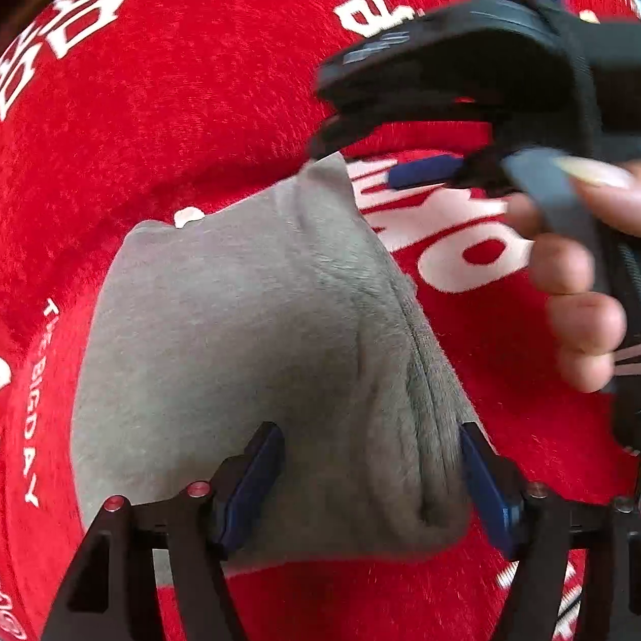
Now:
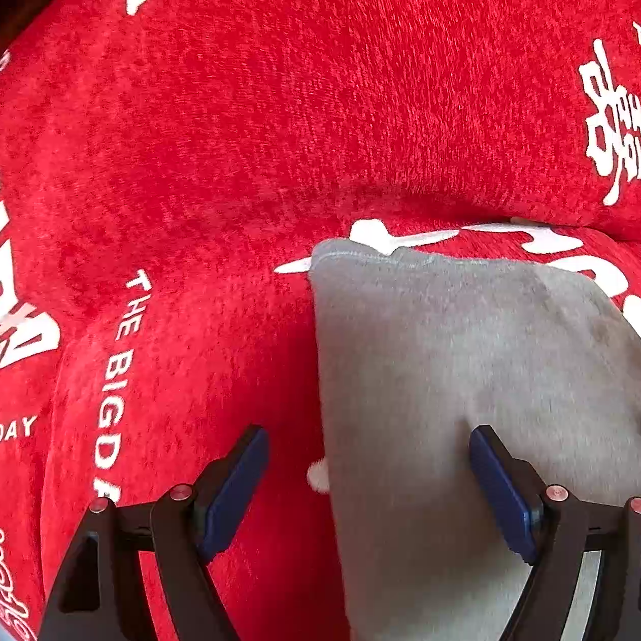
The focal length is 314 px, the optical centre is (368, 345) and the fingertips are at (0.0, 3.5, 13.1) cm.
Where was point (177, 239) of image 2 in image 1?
[62, 267]
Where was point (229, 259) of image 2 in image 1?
[99, 272]
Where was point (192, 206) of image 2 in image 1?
[62, 240]
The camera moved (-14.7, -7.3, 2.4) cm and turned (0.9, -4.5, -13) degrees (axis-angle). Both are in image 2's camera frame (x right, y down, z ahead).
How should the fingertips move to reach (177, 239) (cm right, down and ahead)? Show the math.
Match in image 1: (62, 267)
Lens distortion: too large to triangulate
Depth ≈ 23.6 cm
Right of the camera ≈ -17.4 cm
Down from the camera ≈ -9.7 cm
Offset = (right, down, depth) − fingertips = (-17.4, -9.7, 23.6) − (0.0, 3.5, 13.1) = (-17.4, -13.2, 10.5) cm
Between the fingers? no
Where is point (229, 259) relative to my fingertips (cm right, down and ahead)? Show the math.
Match in image 1: (99, 272)
Lens distortion: too large to triangulate
Depth ≈ 27.3 cm
Right of the camera ≈ -13.5 cm
Down from the camera ≈ -8.3 cm
Offset = (right, down, depth) − fingertips = (-13.5, -8.3, 27.3) − (0.0, 3.5, 13.1) = (-13.5, -11.8, 14.2) cm
Between the fingers? no
